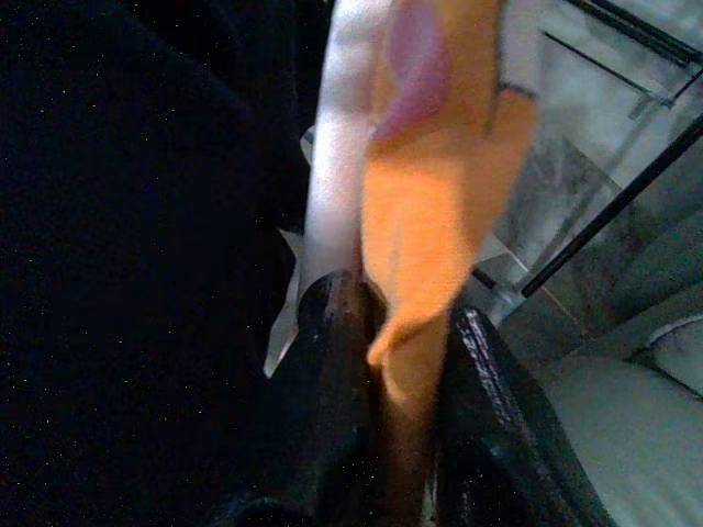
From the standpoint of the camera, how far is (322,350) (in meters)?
0.06

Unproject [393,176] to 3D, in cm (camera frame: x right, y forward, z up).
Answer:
(0.5, 6.0, 1.1)

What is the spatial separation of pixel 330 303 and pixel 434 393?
2.2 centimetres

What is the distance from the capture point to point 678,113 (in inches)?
32.06

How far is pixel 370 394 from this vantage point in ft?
0.22

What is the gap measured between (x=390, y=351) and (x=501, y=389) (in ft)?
0.05

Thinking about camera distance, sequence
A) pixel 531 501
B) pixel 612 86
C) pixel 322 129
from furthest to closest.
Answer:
pixel 612 86 > pixel 322 129 > pixel 531 501

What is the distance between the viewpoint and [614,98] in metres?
0.83

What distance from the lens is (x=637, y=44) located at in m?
0.85

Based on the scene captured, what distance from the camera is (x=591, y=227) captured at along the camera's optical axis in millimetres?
658

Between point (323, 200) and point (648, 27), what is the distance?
3.379 feet

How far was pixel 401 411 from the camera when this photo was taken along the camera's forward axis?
0.214 ft

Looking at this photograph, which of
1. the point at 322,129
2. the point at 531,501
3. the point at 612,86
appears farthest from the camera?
the point at 612,86

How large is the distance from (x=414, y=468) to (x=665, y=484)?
360mm

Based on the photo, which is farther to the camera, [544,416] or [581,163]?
[581,163]

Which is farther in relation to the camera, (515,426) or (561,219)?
(561,219)

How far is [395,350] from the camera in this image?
0.209ft

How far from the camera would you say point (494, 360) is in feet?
0.22

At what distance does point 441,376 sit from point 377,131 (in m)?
0.04

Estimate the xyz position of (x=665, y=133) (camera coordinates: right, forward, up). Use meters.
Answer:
(0.571, 0.809, 0.230)

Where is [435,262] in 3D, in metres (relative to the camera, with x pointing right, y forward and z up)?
(0.011, 0.060, -0.001)

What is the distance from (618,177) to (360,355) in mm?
907

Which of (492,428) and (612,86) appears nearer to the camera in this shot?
(492,428)
